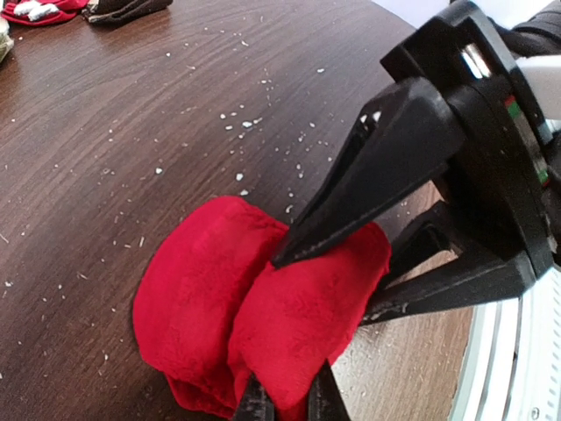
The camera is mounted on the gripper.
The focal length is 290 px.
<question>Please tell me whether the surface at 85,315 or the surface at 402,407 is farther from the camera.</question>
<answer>the surface at 402,407</answer>
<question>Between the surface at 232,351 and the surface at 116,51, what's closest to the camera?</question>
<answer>the surface at 232,351</answer>
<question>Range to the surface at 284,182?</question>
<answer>15.6 centimeters</answer>
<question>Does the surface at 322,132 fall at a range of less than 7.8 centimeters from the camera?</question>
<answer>no</answer>
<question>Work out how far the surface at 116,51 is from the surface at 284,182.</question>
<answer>16.4 centimeters</answer>
